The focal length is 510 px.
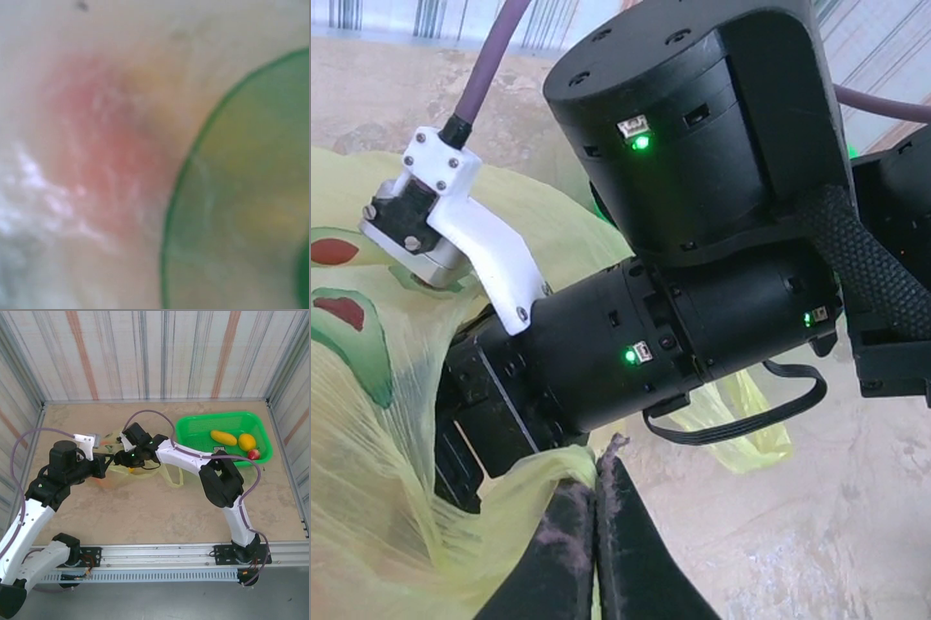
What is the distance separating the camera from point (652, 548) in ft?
0.222

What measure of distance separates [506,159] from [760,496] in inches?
15.18

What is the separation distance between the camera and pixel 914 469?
1.777 ft

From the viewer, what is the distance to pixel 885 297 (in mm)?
144

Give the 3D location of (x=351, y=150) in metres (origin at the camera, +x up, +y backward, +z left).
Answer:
(0.135, -0.408, 0.228)

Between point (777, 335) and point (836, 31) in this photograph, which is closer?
point (777, 335)

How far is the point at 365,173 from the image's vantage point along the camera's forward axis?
0.313 metres

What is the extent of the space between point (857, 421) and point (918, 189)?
43.3cm

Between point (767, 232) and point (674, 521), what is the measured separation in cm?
29.6

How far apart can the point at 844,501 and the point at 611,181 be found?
444 mm

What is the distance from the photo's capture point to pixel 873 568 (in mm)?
448

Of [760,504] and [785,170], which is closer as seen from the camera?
[785,170]

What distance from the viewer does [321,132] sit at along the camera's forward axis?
402 mm

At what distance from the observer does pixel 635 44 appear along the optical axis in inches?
5.03

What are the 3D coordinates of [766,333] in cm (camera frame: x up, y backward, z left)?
(-0.8, -17.1, -4.8)

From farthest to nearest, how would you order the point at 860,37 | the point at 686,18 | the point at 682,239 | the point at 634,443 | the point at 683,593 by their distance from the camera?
1. the point at 860,37
2. the point at 634,443
3. the point at 682,239
4. the point at 686,18
5. the point at 683,593

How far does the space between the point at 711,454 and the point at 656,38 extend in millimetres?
361

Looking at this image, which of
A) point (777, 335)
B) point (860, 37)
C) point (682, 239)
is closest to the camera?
point (682, 239)

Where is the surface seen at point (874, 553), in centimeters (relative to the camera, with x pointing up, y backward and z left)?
(-21.5, -45.7, -22.3)

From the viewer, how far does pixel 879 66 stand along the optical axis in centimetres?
74.0

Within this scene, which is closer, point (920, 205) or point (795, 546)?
point (920, 205)

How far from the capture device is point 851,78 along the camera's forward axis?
2.528ft

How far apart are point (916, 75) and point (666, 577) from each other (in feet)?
2.748
